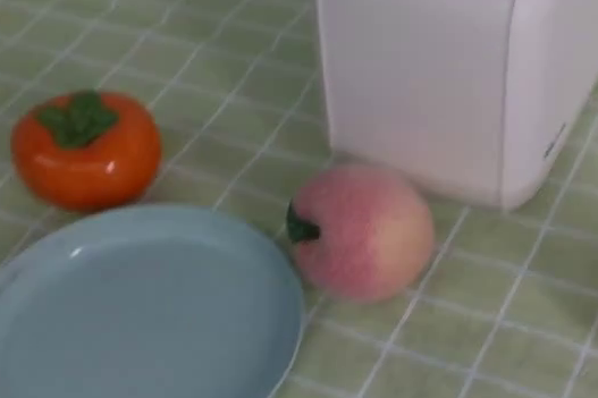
### gripper aperture needed for the persimmon at column 84, row 137? Use inches.
Approximately 3.4 inches.

